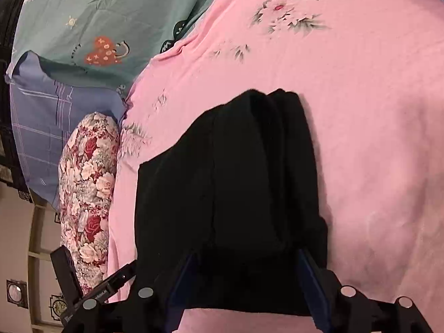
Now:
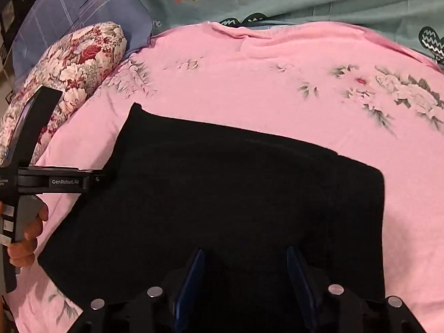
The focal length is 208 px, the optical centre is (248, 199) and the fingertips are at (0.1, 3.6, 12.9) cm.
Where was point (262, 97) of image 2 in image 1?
[214, 86]
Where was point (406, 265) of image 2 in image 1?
[392, 141]
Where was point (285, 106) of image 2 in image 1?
[231, 79]
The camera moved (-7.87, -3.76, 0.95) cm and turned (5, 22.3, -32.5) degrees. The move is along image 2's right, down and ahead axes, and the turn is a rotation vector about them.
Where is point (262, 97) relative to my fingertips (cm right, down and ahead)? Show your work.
In image 1: (214, 86)
Lens distortion: significant, but it mostly cancels in the depth
Without the rotation = (214, 86) rotated by (-5, -22.3, 32.5) degrees = (198, 77)
Shift in x = 198 - 262 = -64 px
Pixels from centre = 198 - 248 = -50 px
Depth = (focal length * move right - pixels from centre * move ahead) / shift = (208 * (-7.87) - (-50) * 0.95) / (-64) = (-1636.96 - (-47.5)) / (-64) = -1589.46 / (-64) = 24.8 cm
Right of the camera ≈ 1.8 cm
Down from the camera ≈ -13.4 cm
From the fingertips = (right, down, depth) - fingertips = (1.8, -13.4, 24.8) - (0.1, 3.6, 12.9) = (1.7, -17.0, 11.9) cm
Would closing now pinch that exact spot? no
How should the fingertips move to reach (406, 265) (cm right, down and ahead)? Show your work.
In image 1: (392, 141)
Lens distortion: too large to triangulate
Estimated depth ≈ 12.6 cm
Right of the camera ≈ 12.9 cm
Down from the camera ≈ 5.4 cm
From the fingertips = (right, down, depth) - fingertips = (12.9, 5.4, 12.6) - (0.1, 3.6, 12.9) = (12.8, 1.8, -0.3) cm
Would closing now pinch that exact spot? no
